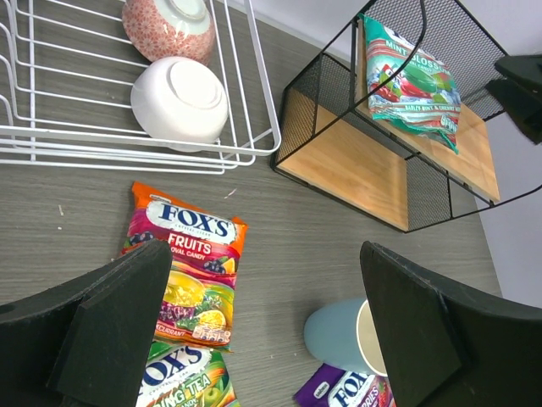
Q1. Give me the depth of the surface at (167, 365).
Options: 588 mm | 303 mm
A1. 303 mm

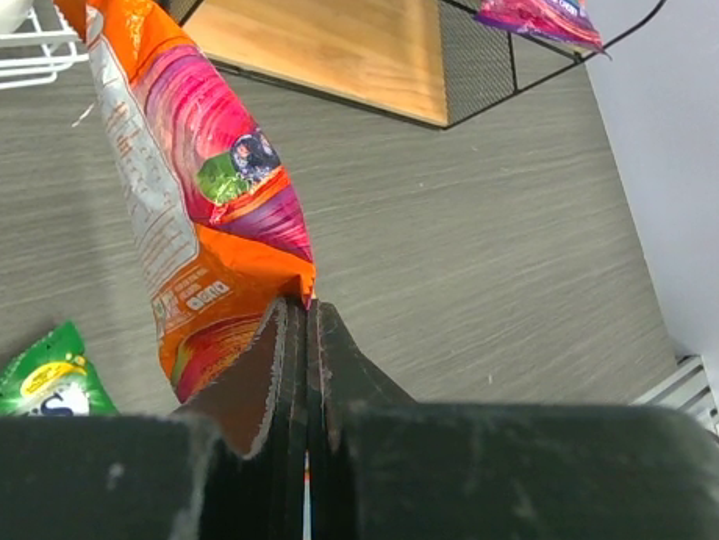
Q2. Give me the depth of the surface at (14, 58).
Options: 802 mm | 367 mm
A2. 367 mm

